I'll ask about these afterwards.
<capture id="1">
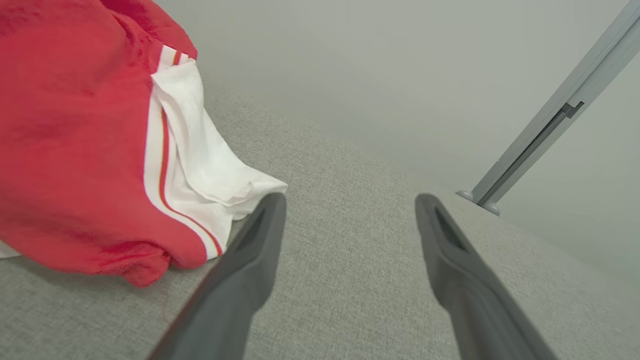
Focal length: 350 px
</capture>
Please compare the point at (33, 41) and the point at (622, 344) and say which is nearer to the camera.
The point at (33, 41).
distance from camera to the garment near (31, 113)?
About 18.1cm.
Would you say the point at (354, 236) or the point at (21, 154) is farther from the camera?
The point at (354, 236).
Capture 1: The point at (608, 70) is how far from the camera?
About 52.5cm.
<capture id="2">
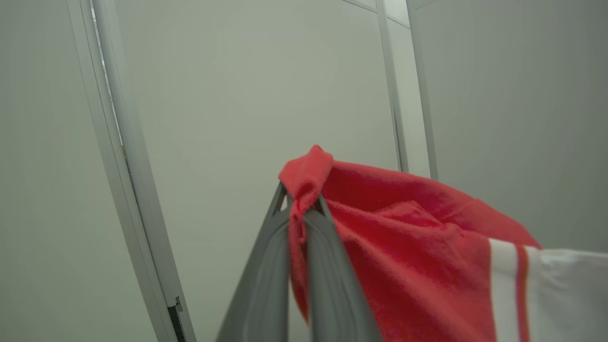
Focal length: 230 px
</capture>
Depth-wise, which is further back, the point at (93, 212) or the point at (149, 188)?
The point at (149, 188).
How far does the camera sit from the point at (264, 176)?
About 59.8cm.
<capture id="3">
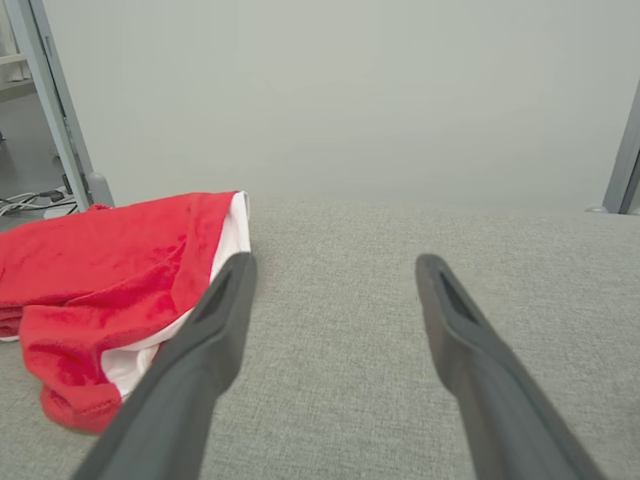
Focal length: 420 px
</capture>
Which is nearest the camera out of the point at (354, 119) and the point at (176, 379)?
The point at (176, 379).
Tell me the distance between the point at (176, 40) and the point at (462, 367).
About 76.6cm.
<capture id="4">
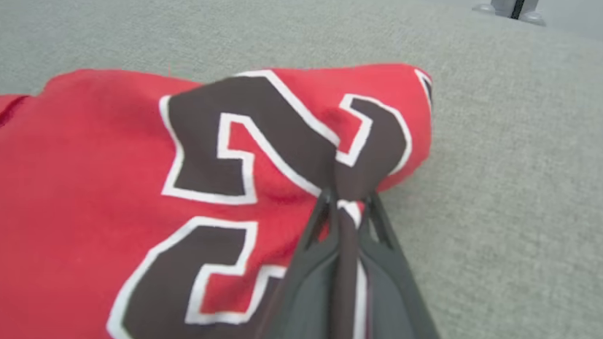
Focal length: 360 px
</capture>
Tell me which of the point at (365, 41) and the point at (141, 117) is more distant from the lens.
The point at (365, 41).
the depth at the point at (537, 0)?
About 45.1cm.
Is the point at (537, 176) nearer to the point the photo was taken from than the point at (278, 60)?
Yes.
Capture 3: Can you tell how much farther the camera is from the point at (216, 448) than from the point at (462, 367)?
About 12.7cm.
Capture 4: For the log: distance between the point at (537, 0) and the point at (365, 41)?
About 39.1cm.
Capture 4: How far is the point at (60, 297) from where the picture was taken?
About 12.5cm.
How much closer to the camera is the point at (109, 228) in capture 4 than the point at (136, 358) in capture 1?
3.0cm.
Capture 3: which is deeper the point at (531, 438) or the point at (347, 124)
The point at (347, 124).
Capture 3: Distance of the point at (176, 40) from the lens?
About 70.1cm.
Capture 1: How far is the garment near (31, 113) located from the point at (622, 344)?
About 49.4cm.
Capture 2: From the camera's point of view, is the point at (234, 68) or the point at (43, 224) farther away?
The point at (234, 68).
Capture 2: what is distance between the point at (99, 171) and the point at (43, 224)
About 10.6cm.
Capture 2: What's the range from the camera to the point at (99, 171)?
About 38.2cm.
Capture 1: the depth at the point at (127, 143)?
About 21.5cm.
